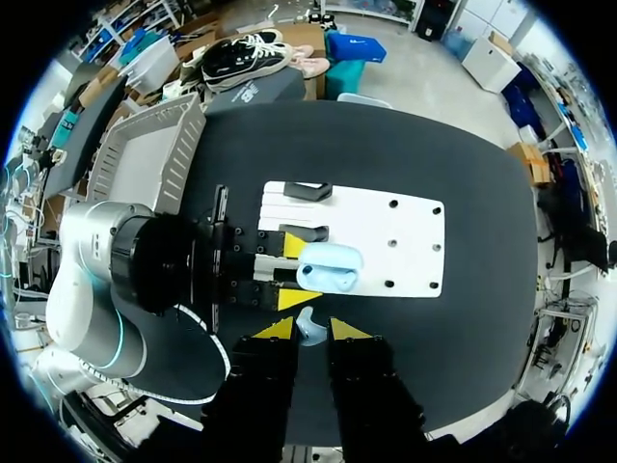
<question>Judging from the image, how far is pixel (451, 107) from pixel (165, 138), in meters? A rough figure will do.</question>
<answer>1.94 m</answer>
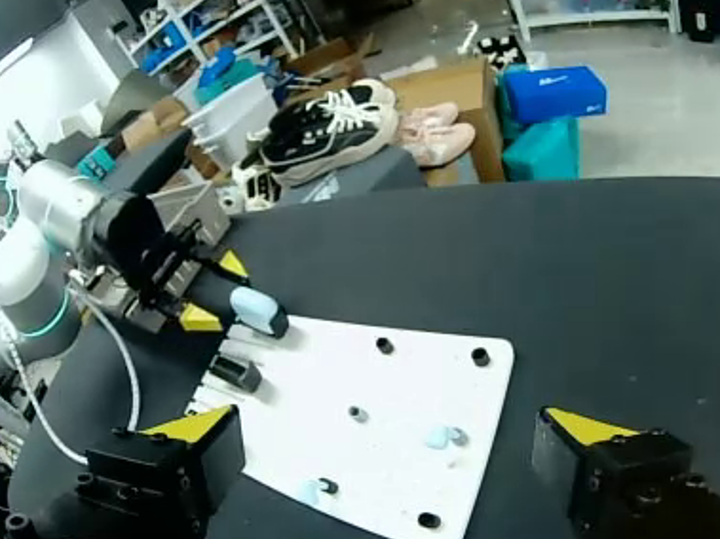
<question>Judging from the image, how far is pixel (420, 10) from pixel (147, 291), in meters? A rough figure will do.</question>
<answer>4.81 m</answer>
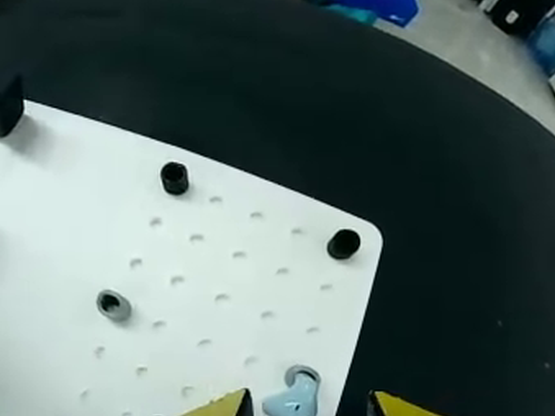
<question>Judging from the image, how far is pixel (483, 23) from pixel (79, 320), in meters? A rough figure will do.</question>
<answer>2.88 m</answer>
